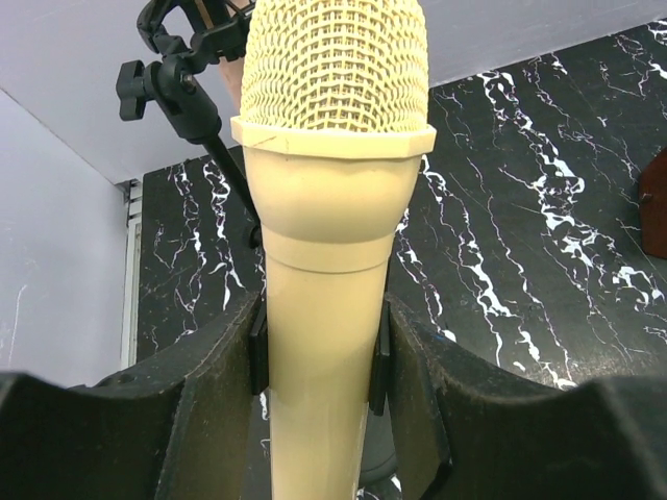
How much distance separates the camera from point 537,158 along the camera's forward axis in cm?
47.2

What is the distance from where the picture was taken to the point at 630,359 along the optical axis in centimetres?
36.2

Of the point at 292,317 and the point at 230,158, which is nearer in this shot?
the point at 292,317

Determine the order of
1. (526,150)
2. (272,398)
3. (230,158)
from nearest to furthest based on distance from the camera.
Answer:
(272,398), (230,158), (526,150)

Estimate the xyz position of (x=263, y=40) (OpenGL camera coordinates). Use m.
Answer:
(-0.014, 0.048, -0.090)

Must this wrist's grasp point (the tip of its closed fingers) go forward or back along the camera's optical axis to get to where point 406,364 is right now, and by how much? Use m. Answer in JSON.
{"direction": "back", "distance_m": 0.047}

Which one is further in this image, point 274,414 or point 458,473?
point 274,414

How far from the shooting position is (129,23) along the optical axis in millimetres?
423

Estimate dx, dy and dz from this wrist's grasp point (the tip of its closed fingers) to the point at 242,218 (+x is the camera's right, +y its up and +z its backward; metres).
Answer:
(-0.106, 0.063, -0.377)

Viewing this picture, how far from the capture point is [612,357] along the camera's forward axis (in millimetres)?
365

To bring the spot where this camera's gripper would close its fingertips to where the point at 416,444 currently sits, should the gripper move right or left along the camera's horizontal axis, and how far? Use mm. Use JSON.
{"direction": "right", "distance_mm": 23}

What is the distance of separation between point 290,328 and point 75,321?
45.1 cm

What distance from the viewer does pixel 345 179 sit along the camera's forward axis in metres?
0.088

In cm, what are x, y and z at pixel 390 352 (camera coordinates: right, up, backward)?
(1.9, -3.0, -12.3)

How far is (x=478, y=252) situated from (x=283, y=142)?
0.392 m

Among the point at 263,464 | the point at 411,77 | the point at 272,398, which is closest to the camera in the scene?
the point at 411,77

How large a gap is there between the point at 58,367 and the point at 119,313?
12.7 cm

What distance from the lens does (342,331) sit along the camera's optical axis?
112 millimetres

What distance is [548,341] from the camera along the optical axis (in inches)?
15.09

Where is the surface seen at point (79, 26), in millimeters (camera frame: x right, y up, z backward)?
(-254, 234, -415)

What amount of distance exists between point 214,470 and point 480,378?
5.7cm

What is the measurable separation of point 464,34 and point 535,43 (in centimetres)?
10.6

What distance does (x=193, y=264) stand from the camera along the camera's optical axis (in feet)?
1.677

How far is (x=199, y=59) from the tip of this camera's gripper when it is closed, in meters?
0.132

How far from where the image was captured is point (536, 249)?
42.5 cm

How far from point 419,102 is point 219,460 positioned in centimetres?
9.2

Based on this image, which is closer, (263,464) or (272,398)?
(272,398)
